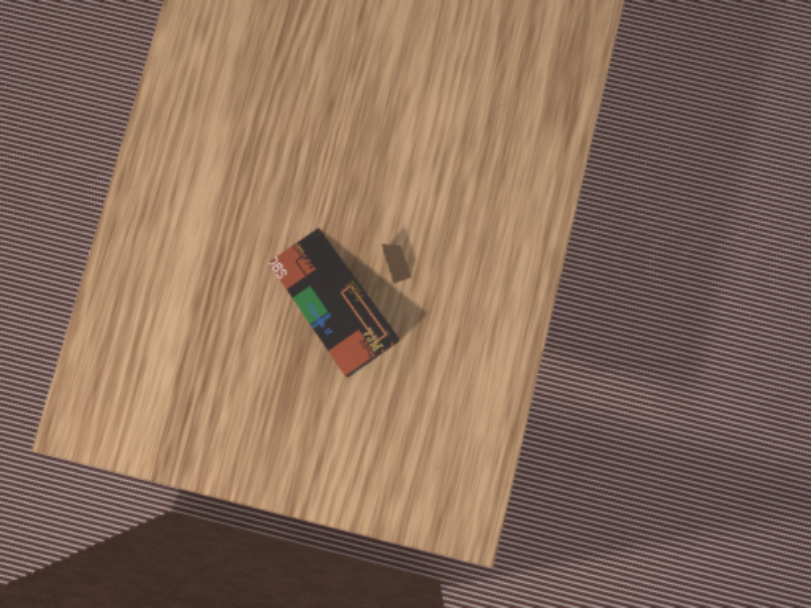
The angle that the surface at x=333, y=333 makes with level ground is 20°.
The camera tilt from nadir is 7°.
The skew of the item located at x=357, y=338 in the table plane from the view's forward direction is 35°.
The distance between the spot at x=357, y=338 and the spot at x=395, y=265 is 102 millimeters.
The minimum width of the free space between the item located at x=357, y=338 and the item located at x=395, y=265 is 36 millimeters.
